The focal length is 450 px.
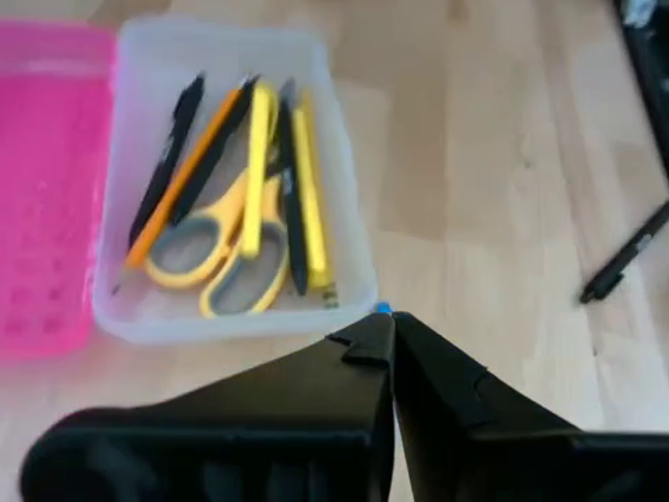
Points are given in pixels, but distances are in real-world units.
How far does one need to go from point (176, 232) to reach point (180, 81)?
0.422ft

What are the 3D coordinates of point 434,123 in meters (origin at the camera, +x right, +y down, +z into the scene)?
(0.077, -0.098, 0.348)

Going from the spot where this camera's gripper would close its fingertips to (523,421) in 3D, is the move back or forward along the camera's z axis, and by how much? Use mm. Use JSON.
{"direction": "back", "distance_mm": 51}

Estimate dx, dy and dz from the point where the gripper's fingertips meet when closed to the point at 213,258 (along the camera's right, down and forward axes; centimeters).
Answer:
(-7.4, -1.6, 12.9)

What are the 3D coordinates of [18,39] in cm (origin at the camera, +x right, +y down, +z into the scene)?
(-20.0, -13.4, 28.3)

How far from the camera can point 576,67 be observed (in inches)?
16.70

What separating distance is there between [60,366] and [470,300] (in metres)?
0.221

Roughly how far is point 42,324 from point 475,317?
0.757ft

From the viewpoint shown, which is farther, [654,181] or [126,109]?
[654,181]

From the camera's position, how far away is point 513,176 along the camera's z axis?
33.3 cm

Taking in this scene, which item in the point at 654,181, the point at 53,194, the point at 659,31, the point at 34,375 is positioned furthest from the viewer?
the point at 659,31

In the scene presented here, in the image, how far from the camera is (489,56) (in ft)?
1.335

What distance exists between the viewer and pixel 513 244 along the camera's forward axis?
299 millimetres

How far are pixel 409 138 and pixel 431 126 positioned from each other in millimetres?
26

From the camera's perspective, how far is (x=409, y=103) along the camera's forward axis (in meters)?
0.355

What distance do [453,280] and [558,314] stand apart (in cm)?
6.8

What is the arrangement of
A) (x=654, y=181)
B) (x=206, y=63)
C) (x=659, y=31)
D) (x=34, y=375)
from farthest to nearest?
(x=659, y=31)
(x=654, y=181)
(x=206, y=63)
(x=34, y=375)

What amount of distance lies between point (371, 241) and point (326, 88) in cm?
10.7

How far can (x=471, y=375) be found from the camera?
0.072 meters

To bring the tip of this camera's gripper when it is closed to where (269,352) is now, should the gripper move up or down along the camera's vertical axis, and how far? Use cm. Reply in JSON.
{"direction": "down", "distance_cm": 3.2}

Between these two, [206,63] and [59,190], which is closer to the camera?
[59,190]

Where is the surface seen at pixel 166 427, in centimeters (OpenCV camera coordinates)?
(-1.3, 1.4, 3.6)

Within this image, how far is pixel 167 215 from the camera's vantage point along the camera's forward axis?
9.68 inches

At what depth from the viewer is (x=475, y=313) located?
0.267 m

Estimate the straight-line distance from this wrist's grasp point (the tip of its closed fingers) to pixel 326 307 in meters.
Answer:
0.131

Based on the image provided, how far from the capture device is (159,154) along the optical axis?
0.908 feet

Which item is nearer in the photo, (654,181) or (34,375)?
(34,375)
